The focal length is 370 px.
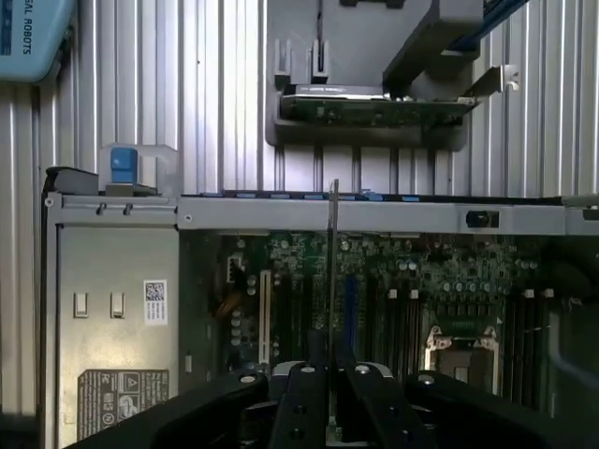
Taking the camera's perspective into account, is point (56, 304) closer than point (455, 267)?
Yes

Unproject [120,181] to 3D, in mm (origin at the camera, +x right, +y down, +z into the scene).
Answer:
(-102, -27, 210)

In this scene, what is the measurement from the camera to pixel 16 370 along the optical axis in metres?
0.358

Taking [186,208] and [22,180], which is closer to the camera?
[186,208]

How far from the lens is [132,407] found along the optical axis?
206mm

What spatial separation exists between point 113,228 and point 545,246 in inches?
15.44

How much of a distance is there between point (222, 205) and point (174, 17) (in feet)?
0.885

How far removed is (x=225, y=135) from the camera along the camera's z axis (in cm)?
37.0

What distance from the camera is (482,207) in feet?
0.697

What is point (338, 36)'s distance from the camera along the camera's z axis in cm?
36.6

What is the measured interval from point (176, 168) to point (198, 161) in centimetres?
13.7

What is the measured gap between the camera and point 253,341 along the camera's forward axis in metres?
0.355

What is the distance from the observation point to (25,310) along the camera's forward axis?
35.9cm

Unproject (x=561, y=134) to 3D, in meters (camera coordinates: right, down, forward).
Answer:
(0.284, -0.102, 0.394)

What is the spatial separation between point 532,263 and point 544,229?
0.177 m

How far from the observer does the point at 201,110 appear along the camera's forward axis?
368mm

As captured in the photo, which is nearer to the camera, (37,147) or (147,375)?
(147,375)
